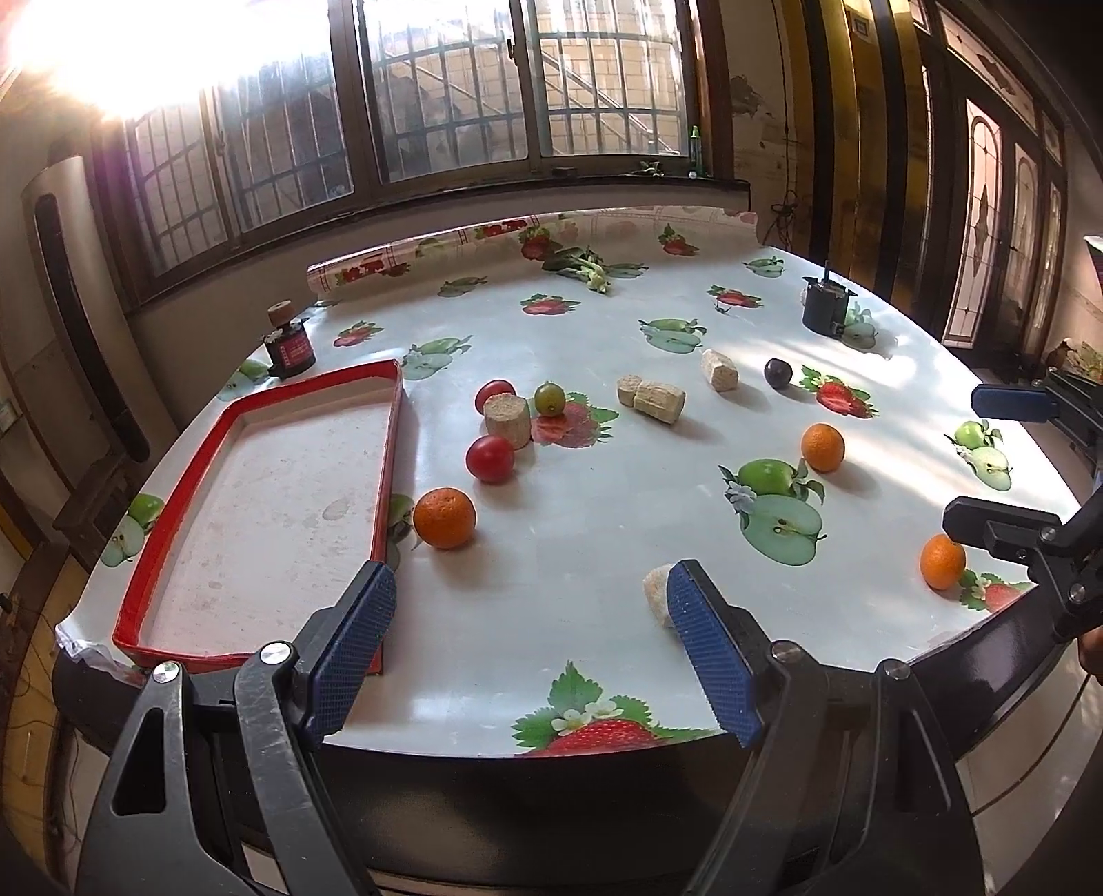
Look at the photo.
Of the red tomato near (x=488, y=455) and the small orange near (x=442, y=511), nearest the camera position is the small orange.
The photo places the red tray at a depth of 0.394 m.
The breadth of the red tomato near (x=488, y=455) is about 0.032 m.
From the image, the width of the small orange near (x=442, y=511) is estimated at 0.037 m.
